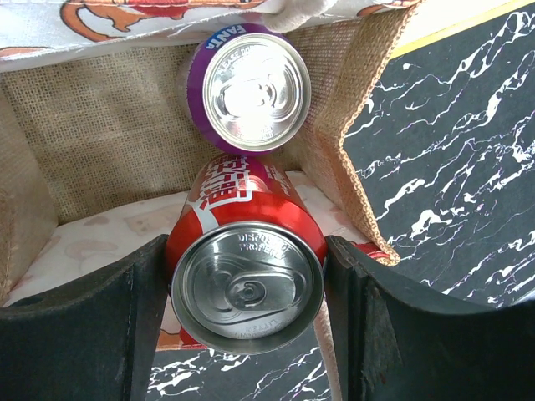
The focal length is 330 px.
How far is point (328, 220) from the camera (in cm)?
20.4
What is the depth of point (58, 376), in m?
0.062
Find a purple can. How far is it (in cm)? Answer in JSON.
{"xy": [248, 88], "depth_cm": 15.2}
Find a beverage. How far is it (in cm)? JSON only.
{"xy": [244, 251], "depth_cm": 10.9}
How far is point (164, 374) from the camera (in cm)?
34.7
